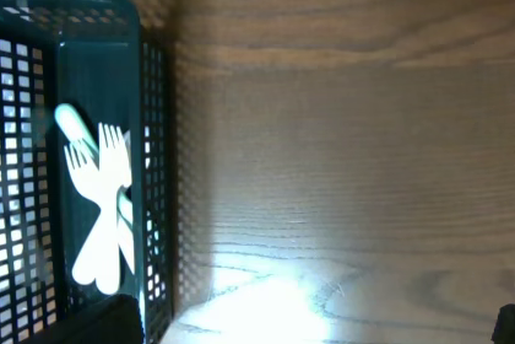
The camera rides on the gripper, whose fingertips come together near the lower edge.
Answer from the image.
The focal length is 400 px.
- Check whether the basket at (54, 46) sits less than 30 cm away from the jaw tips. Answer yes or no.
= No
